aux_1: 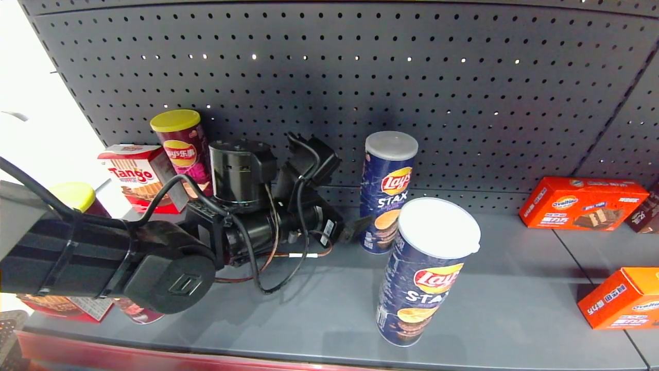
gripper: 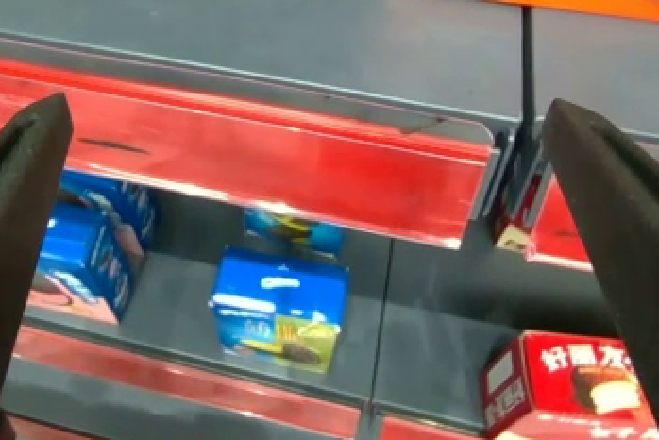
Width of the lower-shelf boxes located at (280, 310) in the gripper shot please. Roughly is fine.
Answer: 106 mm
